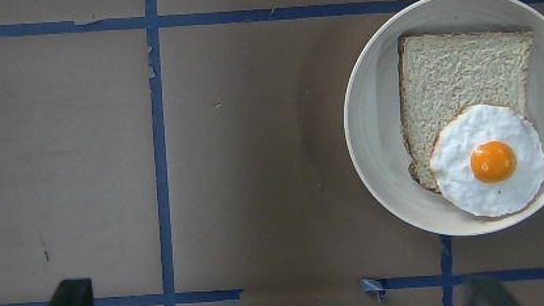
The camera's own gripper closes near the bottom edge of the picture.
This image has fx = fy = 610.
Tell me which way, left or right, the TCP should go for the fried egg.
Right
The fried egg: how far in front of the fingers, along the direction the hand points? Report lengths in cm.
32.3 cm
